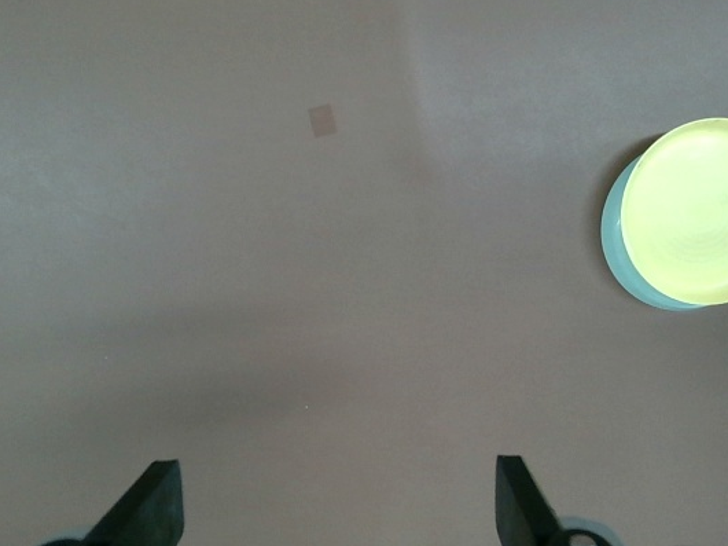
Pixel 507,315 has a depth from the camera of 22.4 inches.
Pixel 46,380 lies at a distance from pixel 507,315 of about 20.0 inches.
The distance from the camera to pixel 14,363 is 23.0 inches.
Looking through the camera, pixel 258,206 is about 22.0 inches away.
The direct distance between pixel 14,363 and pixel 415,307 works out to 17.4 inches.
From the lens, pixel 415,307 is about 22.4 inches away.
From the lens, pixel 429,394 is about 22.9 inches away.
